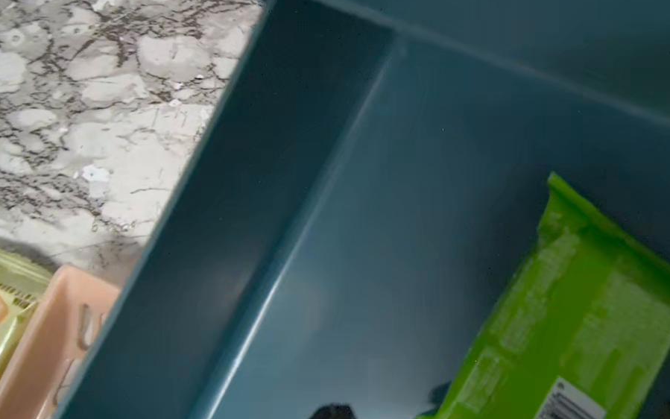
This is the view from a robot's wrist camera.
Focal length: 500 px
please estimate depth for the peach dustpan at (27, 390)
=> Around 273 mm
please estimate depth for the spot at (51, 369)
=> Around 277 mm
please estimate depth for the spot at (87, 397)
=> Around 124 mm
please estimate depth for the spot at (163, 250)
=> Around 121 mm
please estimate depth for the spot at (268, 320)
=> Around 171 mm
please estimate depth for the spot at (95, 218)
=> Around 288 mm
